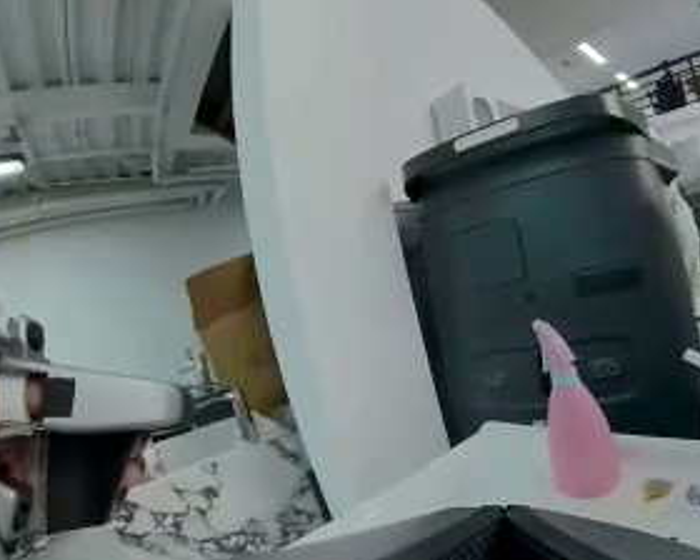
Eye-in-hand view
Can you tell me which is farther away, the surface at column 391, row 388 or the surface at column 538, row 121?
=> The surface at column 391, row 388.
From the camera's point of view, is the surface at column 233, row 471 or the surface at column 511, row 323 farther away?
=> The surface at column 233, row 471.
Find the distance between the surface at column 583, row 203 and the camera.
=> 55.3 cm.
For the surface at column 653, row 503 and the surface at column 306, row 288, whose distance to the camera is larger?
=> The surface at column 306, row 288.
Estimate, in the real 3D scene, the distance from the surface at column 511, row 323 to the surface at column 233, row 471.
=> 70.3 cm.
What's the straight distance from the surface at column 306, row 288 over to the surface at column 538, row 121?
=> 48.2 cm.
